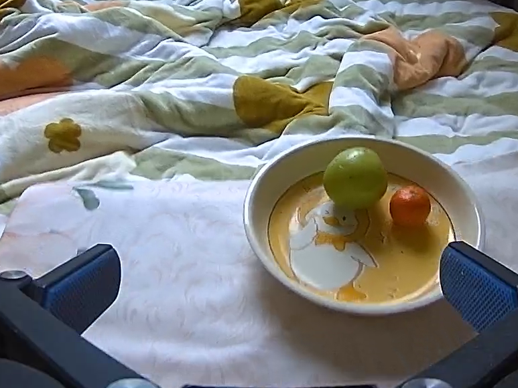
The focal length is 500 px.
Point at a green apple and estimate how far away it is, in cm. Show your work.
Position in the image: (355, 179)
Opposite edges: (327, 192), (383, 165)
Apparent size = sqrt((383 - 327)**2 + (192 - 165)**2) = 62 px
Physical size ~ 5.2 cm
Depth = focal length * physical size / apparent size = 500 * 5.2 / 62 = 41.9 cm
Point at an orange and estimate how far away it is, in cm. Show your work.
Position in the image: (411, 206)
Opposite edges: (389, 206), (430, 206)
Apparent size = 430 - 389 = 41 px
Physical size ~ 3.5 cm
Depth = focal length * physical size / apparent size = 500 * 3.5 / 41 = 42.7 cm
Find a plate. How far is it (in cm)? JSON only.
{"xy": [348, 260], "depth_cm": 38.8}
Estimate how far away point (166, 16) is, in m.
1.079
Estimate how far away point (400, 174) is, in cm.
46.2
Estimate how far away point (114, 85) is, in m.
0.913
